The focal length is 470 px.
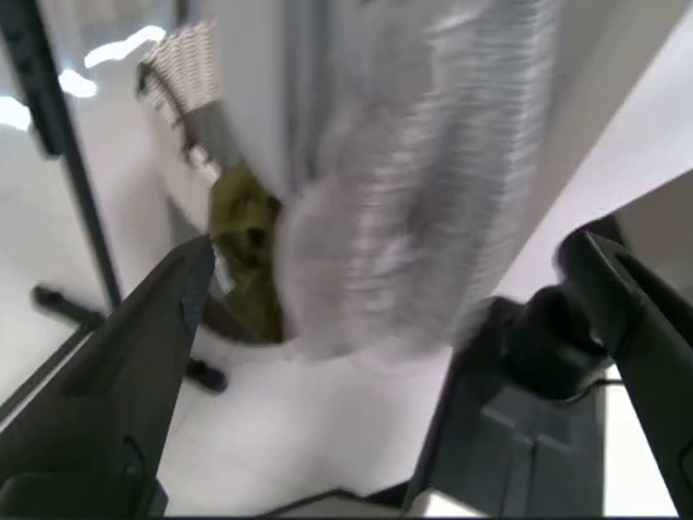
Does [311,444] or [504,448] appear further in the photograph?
[311,444]

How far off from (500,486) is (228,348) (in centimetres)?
65.0

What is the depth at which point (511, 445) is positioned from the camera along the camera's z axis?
0.393 m

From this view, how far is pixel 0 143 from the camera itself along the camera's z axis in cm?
113.1

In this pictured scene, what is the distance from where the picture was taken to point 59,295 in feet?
2.890

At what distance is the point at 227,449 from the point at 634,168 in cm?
78.5

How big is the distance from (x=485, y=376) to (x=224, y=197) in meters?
0.334

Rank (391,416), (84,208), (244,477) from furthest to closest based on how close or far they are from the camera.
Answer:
(391,416), (244,477), (84,208)

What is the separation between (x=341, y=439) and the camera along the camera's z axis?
85.5 centimetres

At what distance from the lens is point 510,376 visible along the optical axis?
43.2cm

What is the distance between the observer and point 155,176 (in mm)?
1158

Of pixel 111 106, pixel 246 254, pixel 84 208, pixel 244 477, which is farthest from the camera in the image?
pixel 111 106

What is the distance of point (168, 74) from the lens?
30.27 inches

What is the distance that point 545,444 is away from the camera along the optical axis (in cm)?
39.6

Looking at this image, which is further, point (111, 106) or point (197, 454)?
point (111, 106)

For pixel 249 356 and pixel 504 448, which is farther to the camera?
pixel 249 356

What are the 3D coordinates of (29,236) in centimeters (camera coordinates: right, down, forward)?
(-65.9, -5.0, 98.9)

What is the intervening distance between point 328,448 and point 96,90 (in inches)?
45.29

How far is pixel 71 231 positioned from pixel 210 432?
54.1cm

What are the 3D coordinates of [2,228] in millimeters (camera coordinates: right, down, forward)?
(-715, -65, 988)

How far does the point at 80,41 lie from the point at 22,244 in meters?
0.665

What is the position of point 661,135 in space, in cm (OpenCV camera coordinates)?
(43.5, -17.2, 63.7)

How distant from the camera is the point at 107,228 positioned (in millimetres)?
1036
